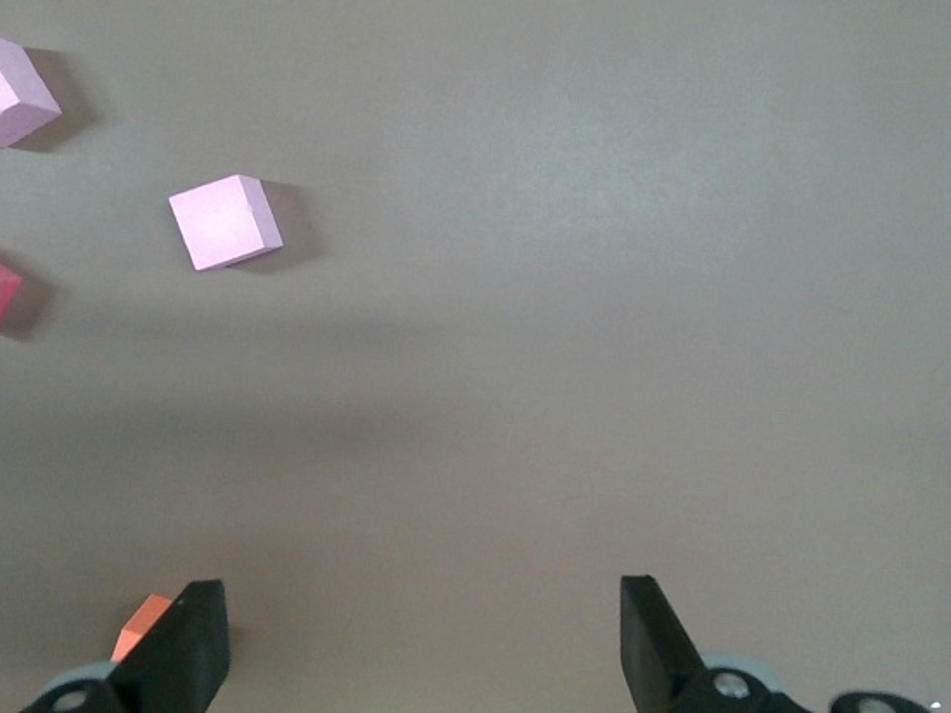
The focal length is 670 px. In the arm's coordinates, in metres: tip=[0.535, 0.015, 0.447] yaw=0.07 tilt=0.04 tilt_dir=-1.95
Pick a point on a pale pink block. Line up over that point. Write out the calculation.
Pale pink block: at (227, 222)
Going straight down, the gripper lands at: (462, 334)
Offset right in the image ≈ -0.184 m
Offset up in the image ≈ 0.100 m
Image right, in the arm's axes = (cos(yaw), sin(yaw)) = (cos(0.07), sin(0.07)) = (0.998, 0.070)
Image up, in the arm's axes = (-sin(yaw), cos(yaw)) = (-0.070, 0.998)
Move = offset right * image right + offset up * image up = -0.184 * (0.998, 0.070) + 0.100 * (-0.070, 0.998) = (-0.191, 0.087) m
New position = tip + move = (0.535, 0.015) + (-0.191, 0.087) = (0.344, 0.102) m
Length of the move = sqrt((-0.191)^2 + 0.087^2) = 0.210 m
Lined up before moving (within 0.02 m)? 0.210 >= 0.02, so no
